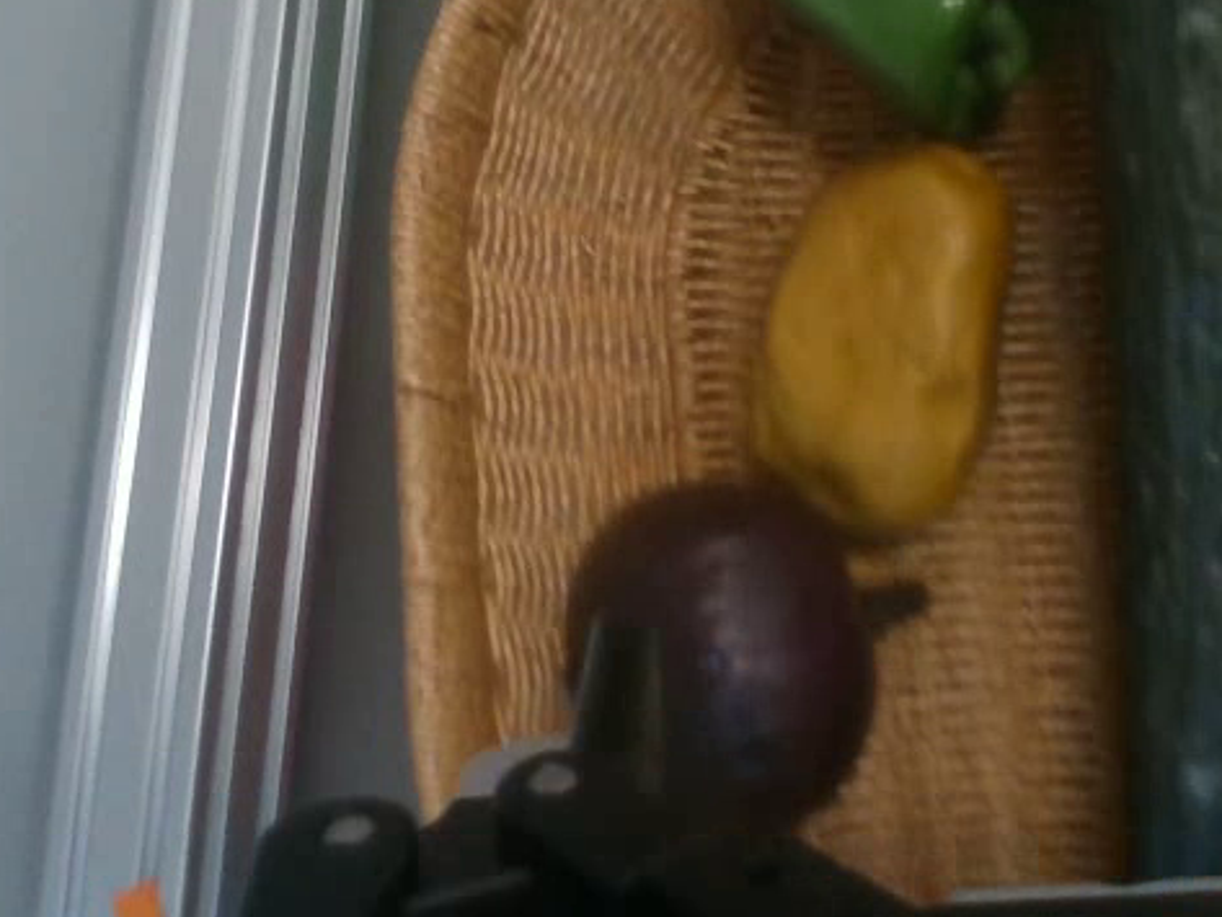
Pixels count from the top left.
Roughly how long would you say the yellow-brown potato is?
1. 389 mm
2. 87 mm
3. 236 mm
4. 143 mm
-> 2. 87 mm
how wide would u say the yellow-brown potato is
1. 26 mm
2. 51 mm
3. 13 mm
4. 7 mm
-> 2. 51 mm
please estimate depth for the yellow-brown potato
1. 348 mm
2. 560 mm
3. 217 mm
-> 1. 348 mm
